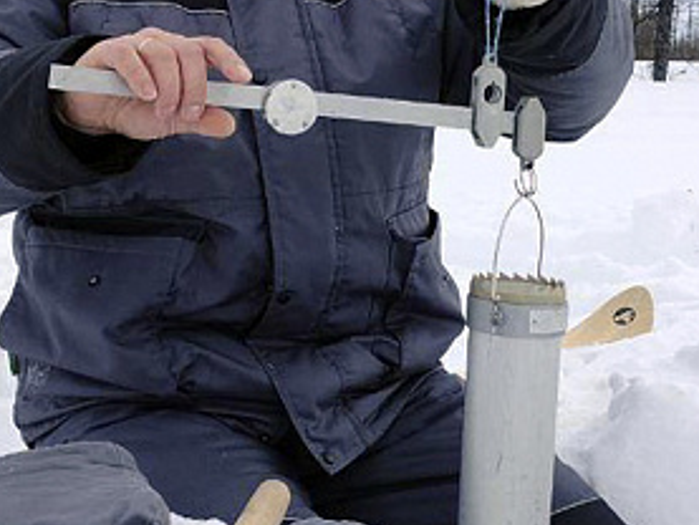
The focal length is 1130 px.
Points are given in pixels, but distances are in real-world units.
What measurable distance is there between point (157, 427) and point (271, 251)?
37 centimetres

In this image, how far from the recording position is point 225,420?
2042 mm

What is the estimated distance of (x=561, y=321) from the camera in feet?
5.50

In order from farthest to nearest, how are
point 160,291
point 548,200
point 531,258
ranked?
1. point 548,200
2. point 531,258
3. point 160,291

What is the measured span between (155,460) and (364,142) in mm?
682

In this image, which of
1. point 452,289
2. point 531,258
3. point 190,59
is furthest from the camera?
point 531,258

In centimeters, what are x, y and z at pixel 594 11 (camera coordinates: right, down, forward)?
(42, -43, 196)

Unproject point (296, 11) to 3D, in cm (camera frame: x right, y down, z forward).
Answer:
(-10, -48, 213)

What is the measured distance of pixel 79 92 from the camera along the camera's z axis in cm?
149

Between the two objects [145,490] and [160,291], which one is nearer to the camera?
[145,490]

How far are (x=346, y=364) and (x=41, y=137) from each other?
2.62ft

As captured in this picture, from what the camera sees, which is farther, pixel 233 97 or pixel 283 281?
pixel 283 281

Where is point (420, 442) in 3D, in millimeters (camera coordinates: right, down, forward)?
(131, 342, 2193)

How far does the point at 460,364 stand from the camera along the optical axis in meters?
3.57

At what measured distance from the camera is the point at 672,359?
2.95 metres

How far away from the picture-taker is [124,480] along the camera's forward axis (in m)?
1.65

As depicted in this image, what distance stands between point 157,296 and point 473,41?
80cm

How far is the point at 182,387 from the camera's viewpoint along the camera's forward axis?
6.62ft

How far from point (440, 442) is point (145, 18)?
0.98 m

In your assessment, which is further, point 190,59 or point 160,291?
point 160,291

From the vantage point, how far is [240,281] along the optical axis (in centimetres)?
202

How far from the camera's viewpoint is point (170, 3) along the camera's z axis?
209 cm

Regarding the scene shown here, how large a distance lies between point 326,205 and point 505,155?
6625 mm
